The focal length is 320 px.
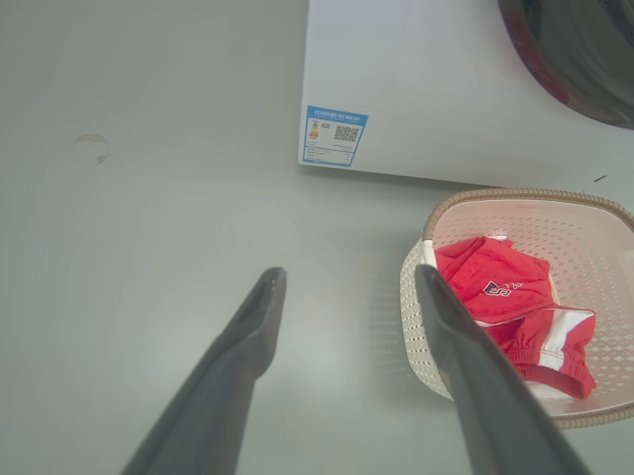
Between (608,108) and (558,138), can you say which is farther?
(558,138)

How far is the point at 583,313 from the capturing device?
31.5 cm

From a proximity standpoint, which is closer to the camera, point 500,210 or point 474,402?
point 474,402

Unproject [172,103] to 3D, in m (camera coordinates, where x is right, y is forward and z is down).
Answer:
(-0.215, 0.519, -0.200)

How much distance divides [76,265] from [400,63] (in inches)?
17.18

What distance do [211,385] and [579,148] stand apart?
0.481 meters

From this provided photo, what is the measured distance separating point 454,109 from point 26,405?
0.563 meters

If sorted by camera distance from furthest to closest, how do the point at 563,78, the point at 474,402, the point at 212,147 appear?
the point at 212,147
the point at 563,78
the point at 474,402

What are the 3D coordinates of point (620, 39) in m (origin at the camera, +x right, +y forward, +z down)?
(0.213, 0.201, -0.142)

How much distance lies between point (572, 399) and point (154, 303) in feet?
1.617

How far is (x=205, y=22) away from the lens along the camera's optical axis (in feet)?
1.914

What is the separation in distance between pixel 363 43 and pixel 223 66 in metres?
0.353

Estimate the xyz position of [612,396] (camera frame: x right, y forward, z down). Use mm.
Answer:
(312, 290, 168)

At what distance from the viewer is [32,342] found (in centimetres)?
38.9

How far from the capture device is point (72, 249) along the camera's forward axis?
16.95 inches

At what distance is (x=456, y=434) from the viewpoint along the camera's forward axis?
378 millimetres

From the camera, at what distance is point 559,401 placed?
304 millimetres

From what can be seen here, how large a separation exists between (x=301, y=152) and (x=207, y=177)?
14.1 cm

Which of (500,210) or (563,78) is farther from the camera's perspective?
(500,210)

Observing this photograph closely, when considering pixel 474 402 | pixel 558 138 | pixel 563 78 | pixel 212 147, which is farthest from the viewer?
pixel 212 147

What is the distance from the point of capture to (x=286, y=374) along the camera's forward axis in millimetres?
395

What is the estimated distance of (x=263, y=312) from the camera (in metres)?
0.085

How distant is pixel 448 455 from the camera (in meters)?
0.369
